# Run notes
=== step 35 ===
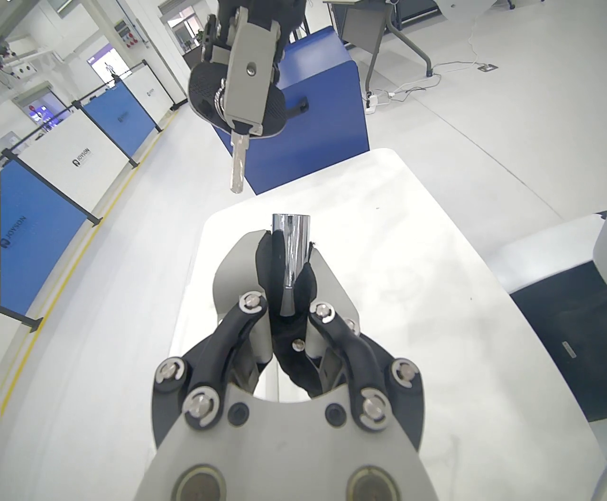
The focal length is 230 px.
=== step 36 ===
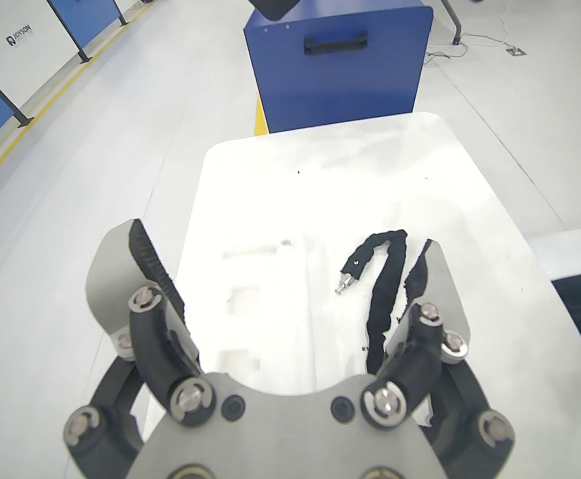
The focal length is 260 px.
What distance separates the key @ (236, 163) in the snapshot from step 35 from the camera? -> ~0.13 m.
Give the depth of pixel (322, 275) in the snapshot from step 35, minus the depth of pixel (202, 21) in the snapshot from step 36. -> -3.09 m.
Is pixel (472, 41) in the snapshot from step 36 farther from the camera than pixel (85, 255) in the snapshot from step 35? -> No.
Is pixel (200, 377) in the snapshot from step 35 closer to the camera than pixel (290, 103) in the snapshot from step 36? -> Yes.
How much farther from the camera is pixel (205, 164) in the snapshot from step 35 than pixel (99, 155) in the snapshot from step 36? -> 0.81 m.
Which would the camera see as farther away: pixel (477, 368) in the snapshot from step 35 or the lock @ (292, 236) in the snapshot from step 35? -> Pixel (477, 368) in the snapshot from step 35.
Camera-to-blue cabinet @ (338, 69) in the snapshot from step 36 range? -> ~0.59 m.
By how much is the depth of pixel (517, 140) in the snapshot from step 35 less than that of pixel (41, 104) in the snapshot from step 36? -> 1.42 m.
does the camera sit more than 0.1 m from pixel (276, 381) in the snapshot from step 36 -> Yes.
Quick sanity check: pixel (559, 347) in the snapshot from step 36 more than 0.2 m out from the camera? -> Yes.
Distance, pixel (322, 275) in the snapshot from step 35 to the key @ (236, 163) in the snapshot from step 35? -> ~0.08 m.
